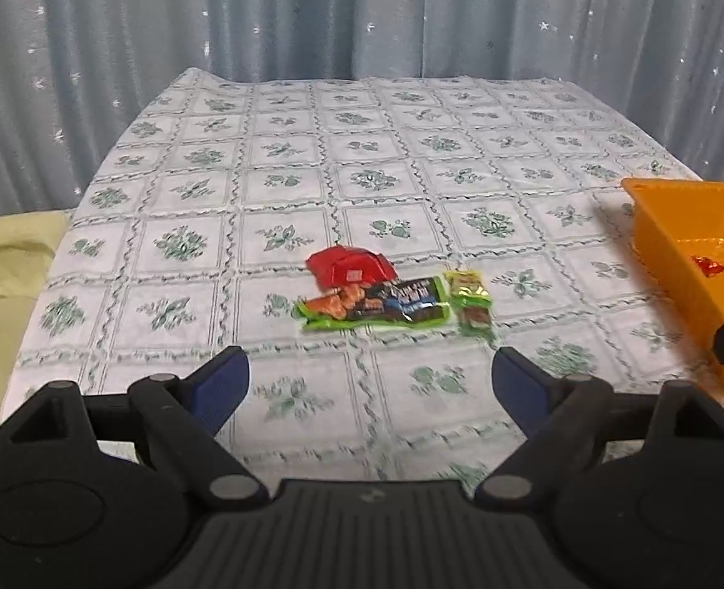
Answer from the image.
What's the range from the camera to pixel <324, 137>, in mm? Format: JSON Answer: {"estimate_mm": 576}
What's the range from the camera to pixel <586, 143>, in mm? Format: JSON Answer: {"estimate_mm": 598}
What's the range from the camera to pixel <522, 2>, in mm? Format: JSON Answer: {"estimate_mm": 725}
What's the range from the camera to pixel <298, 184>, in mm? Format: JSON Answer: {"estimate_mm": 480}
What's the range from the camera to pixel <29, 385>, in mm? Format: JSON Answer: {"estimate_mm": 294}
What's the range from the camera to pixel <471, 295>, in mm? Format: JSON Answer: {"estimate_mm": 362}
